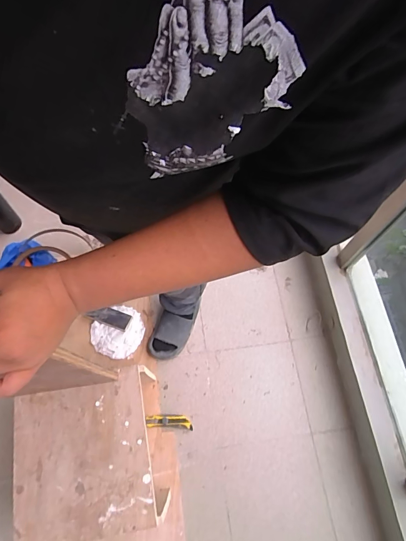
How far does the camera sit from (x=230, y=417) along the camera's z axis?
113.2 cm

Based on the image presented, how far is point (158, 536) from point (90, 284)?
1.00 metres

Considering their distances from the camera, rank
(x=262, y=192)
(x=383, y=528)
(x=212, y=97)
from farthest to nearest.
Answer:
(x=383, y=528)
(x=262, y=192)
(x=212, y=97)

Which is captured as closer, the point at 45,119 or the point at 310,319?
the point at 45,119

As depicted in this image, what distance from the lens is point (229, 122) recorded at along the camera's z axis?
0.21 metres

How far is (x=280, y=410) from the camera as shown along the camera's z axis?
1137 mm

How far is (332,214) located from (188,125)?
0.491 ft

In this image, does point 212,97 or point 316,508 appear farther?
point 316,508

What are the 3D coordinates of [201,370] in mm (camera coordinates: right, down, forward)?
(-5, 340, 1186)

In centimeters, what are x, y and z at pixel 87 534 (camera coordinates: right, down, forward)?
(-24.6, 56.1, 74.3)

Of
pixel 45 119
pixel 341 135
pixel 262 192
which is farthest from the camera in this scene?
pixel 262 192

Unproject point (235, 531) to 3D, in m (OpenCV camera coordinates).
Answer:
(0.094, 0.749, 1.005)

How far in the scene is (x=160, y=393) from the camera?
3.770 feet

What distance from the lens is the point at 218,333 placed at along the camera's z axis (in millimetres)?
1235

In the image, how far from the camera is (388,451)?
1001 mm

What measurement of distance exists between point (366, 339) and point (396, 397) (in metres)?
0.18

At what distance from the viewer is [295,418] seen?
1128mm

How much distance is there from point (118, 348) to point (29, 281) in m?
0.93

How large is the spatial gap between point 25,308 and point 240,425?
0.99 metres

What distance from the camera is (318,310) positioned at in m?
1.25

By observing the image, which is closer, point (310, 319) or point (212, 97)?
point (212, 97)

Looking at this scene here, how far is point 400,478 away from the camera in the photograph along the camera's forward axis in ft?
3.19

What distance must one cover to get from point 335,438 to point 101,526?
73.1 cm
